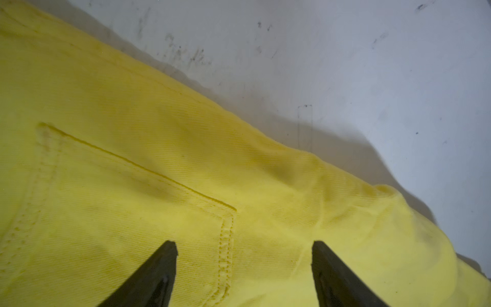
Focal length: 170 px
State the gripper-frame displacement from the fingertips to the stitched pocket.
a. left by 9.0 centimetres / up by 0.9 centimetres / forward by 1.8 centimetres b. right by 9.0 centimetres / up by 0.9 centimetres / forward by 1.8 centimetres
a
